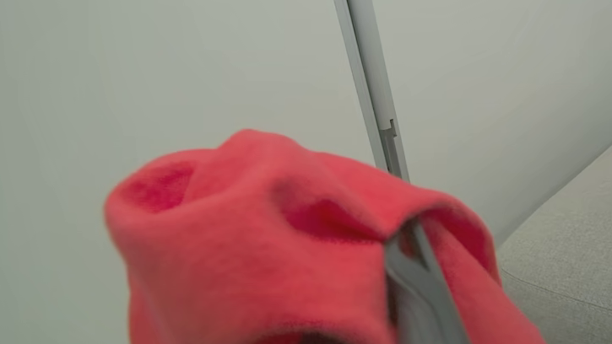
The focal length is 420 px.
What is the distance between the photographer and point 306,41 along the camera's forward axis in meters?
0.64

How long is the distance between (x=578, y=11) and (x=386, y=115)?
810mm

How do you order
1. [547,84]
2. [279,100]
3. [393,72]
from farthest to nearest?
[547,84] > [393,72] > [279,100]

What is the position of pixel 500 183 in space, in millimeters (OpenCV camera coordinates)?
(479, 27, 948)

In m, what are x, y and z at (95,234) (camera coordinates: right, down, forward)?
(-0.235, 0.072, 0.522)

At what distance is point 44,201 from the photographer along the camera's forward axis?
0.49 meters

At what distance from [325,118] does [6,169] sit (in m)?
0.39

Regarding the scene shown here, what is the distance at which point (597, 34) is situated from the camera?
45.22 inches

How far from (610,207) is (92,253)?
65.5 centimetres

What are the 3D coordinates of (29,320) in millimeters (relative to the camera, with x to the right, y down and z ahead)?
(-293, 160, 495)

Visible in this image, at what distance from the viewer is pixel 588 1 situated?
109.4cm

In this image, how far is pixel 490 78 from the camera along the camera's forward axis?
883 millimetres

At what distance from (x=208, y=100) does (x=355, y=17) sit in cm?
28.7

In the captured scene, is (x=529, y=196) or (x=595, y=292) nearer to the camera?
(x=595, y=292)

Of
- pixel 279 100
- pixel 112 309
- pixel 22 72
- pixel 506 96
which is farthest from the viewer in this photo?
pixel 506 96

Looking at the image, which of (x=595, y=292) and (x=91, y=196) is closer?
(x=595, y=292)

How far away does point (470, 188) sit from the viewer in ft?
2.91

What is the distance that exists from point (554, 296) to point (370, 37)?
0.50 m

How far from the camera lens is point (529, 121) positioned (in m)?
0.99

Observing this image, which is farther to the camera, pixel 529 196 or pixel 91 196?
pixel 529 196

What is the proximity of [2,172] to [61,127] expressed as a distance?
6.9 cm

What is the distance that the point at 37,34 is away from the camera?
47.7 cm

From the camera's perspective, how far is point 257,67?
60.3cm
